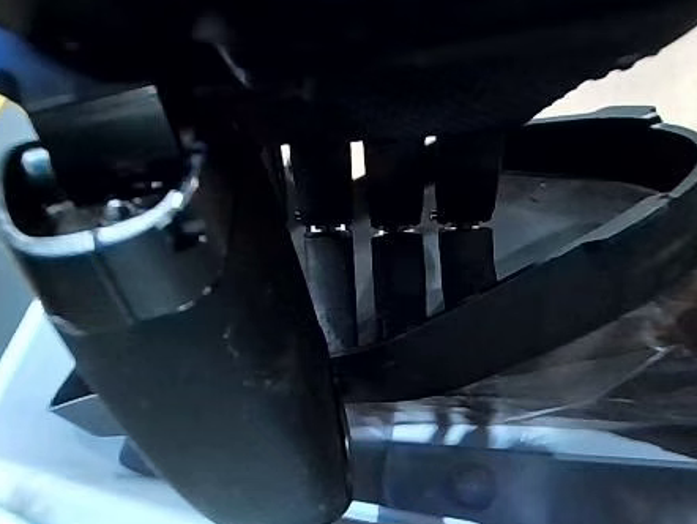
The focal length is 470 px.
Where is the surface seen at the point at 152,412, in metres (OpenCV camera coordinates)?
(-0.031, 0.024, 0.073)

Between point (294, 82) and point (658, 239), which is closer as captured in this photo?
point (294, 82)

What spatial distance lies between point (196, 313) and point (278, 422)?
0.03 metres

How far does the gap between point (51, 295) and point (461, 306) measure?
0.260 ft

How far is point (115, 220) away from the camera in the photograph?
60mm

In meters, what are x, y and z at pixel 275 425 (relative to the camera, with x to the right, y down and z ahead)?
(-0.012, 0.028, 0.078)

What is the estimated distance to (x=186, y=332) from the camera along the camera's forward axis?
2.59 inches

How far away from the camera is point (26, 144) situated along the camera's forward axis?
61 millimetres

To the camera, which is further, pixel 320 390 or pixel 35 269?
pixel 320 390

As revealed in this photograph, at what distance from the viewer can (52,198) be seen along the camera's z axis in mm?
61

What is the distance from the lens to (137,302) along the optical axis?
0.204 feet

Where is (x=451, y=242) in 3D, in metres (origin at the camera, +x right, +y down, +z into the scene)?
(0.025, -0.005, 0.118)

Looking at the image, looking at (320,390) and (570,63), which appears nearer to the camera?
(570,63)

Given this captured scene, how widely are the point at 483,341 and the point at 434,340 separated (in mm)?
12

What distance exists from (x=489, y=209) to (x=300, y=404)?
6.8 centimetres

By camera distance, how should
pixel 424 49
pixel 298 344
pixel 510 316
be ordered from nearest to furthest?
pixel 424 49, pixel 298 344, pixel 510 316

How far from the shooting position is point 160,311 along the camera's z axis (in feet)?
0.21

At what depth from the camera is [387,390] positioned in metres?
0.12

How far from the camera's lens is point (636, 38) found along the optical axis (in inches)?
2.13

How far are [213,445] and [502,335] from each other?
0.230 ft

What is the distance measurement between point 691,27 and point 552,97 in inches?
0.60

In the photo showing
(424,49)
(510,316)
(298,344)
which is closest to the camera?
(424,49)

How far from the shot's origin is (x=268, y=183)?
73 mm
